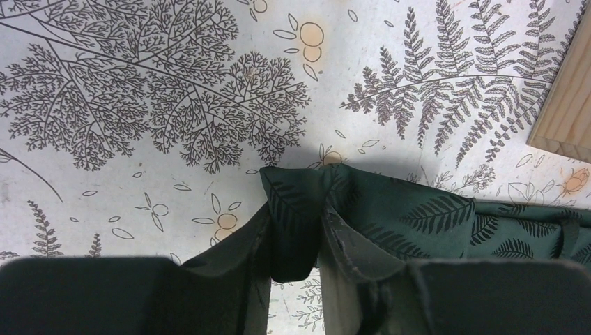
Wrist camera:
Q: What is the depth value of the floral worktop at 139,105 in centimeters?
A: Roughly 12.3 centimetres
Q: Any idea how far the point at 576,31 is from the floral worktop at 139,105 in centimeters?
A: Roughly 22.7 centimetres
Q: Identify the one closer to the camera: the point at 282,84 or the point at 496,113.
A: The point at 282,84
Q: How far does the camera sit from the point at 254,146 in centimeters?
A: Roughly 14.1 centimetres
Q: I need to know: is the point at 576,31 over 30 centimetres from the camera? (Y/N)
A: N
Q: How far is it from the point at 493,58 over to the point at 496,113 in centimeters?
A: Roughly 3.1 centimetres
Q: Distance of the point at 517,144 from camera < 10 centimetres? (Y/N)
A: N
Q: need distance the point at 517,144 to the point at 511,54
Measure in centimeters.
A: Roughly 5.5 centimetres
